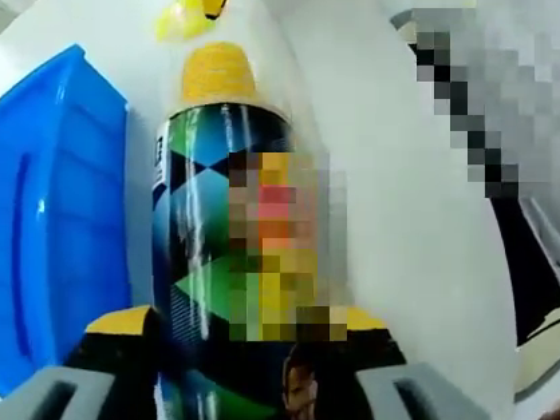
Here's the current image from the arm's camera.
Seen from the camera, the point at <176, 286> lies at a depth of 0.086 m.
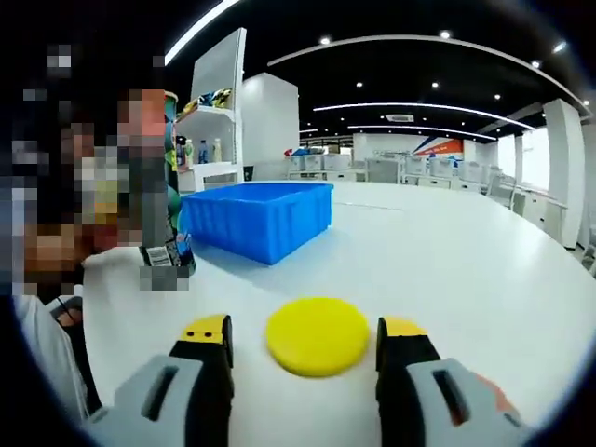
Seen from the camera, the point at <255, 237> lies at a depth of 0.215 m.
